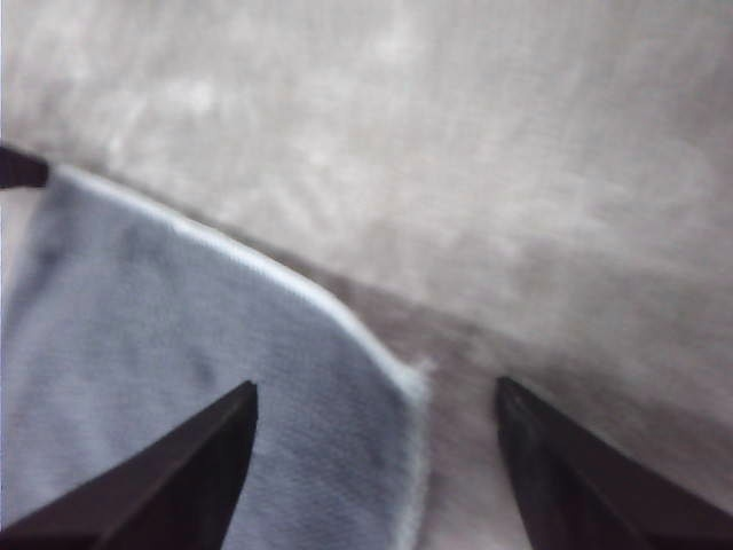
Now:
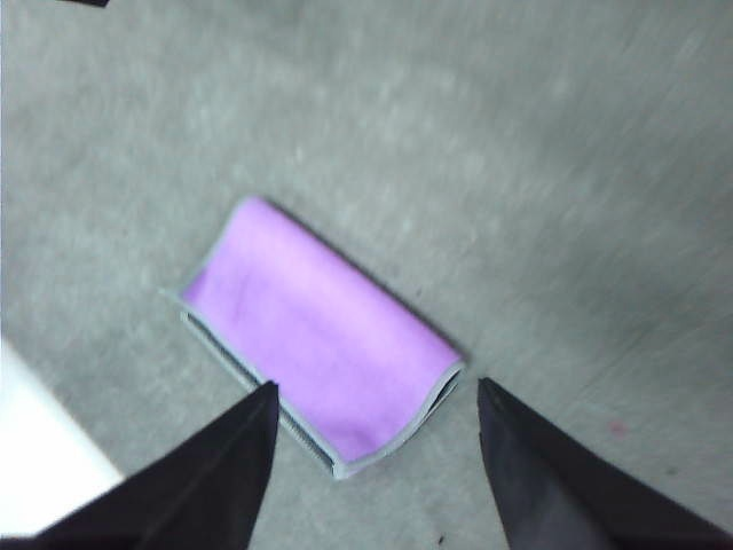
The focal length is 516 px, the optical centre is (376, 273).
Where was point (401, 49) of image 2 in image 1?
[134, 51]
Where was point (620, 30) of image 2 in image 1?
out of view
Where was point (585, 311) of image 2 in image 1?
out of view
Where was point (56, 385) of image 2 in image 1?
out of view
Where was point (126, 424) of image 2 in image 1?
out of view
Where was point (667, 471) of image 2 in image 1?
out of view
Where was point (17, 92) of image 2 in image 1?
out of view
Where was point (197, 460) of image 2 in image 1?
on the gripper
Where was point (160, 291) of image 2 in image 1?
out of view
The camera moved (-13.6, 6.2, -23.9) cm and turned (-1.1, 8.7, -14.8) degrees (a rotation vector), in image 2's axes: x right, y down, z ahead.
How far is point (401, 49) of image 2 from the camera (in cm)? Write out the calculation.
Same point in image 1: (134, 51)
Lens distortion: small
Corrected for the turn = (134, 51) rotated by (1.1, -8.7, 14.8) degrees = (103, -49)
Shift in x = 103 - 401 = -298 px
Pixels from centre = 103 - 376 = -273 px
Depth = (focal length × move right - pixels from centre × move ahead) / shift = (516 × (-13.6) - (-273) × (-23.9)) / (-298) = (-7017.6 - 6524.7) / (-298) = -13542.3 / (-298) = 45.4 cm
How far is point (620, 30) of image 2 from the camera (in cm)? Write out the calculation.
Same point in image 1: out of view, so can't triangulate
Depth by eye ≈ 39.7 cm
